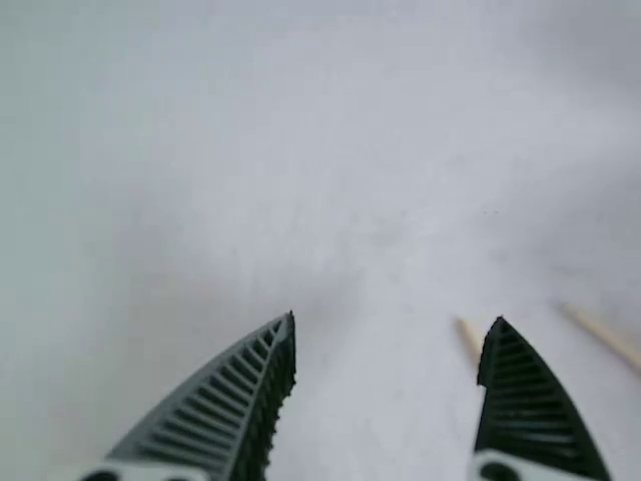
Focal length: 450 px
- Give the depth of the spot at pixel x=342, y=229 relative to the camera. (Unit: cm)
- 22.2 cm
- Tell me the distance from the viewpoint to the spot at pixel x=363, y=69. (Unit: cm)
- 26.2 cm
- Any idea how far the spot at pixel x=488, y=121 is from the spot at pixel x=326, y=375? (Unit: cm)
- 15.2 cm
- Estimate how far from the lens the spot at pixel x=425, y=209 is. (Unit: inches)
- 8.7 in
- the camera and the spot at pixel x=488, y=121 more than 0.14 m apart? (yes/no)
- yes
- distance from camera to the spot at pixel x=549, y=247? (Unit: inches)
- 8.1 in
